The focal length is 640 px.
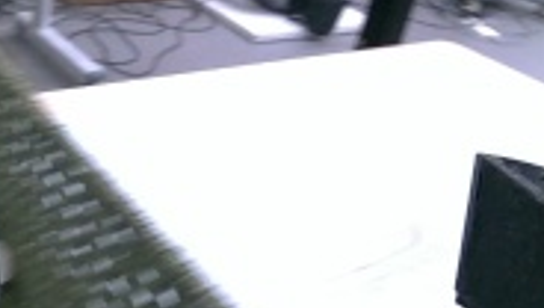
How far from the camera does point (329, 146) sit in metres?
0.535

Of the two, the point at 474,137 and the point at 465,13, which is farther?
the point at 465,13

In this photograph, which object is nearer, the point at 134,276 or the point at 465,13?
the point at 134,276

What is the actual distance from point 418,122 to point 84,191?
0.436 meters

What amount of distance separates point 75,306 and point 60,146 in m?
0.069

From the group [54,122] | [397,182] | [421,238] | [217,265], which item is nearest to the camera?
[54,122]

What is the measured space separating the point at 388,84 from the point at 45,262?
477mm

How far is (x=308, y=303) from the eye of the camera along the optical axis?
372 millimetres

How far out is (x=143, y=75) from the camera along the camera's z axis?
205.3 centimetres

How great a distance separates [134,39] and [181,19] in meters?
0.327

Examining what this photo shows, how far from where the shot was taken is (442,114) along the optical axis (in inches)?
25.31

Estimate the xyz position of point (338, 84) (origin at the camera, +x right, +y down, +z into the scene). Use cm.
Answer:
(6.2, -6.8, 65.3)

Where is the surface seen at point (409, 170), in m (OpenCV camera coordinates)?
(0.106, 0.013, 0.532)

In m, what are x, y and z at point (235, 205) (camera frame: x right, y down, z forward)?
(-0.026, 0.035, 0.435)

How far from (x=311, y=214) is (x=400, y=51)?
0.388 metres

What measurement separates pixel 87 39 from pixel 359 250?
6.479ft

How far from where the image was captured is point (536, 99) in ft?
2.412

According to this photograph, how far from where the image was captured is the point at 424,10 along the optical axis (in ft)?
10.760

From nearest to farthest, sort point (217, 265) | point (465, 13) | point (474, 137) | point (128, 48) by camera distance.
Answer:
point (217, 265) < point (474, 137) < point (128, 48) < point (465, 13)

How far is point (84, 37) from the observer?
2.220 meters

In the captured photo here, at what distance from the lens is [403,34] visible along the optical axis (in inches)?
65.95

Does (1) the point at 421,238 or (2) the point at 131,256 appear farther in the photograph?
(1) the point at 421,238

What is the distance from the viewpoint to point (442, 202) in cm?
49.9
